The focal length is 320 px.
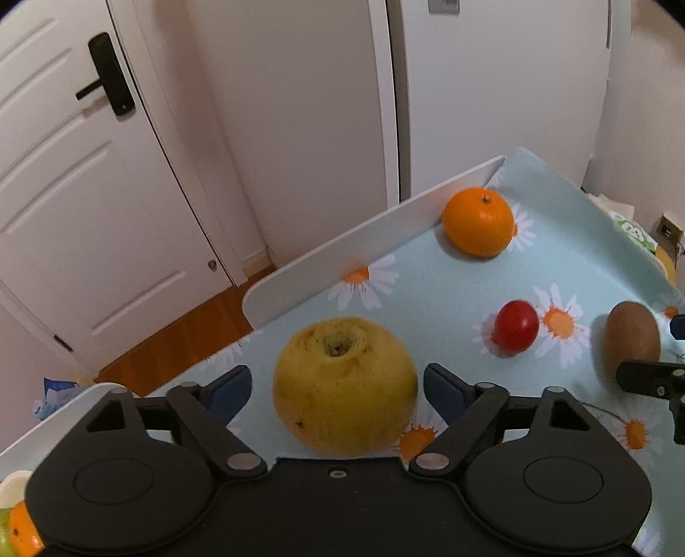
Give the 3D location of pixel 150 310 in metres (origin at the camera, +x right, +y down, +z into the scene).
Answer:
(-0.762, 0.060, 1.139)

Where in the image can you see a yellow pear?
(345,386)

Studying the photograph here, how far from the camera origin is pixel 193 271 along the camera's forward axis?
3.806 ft

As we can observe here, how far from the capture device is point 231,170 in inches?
39.17

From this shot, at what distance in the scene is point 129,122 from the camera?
0.68 m

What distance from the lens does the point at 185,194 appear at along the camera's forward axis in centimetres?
94.5

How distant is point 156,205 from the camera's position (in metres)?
0.91

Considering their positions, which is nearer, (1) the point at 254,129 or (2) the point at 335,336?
(2) the point at 335,336

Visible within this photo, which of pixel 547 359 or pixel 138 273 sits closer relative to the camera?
pixel 547 359

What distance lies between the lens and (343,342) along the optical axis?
14.2cm

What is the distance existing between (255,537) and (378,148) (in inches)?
12.34

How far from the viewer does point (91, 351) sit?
104.7 cm

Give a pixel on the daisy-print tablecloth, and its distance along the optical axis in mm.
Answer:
(428, 296), 222 mm

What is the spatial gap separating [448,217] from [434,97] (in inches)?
5.77

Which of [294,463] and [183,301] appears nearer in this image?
[294,463]

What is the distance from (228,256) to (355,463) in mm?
1251

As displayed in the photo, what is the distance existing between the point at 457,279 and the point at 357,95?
0.20m

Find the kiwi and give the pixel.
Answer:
[632,341]

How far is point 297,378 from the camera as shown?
0.13 metres

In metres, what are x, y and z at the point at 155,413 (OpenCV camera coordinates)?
(-0.057, 0.036, 0.082)
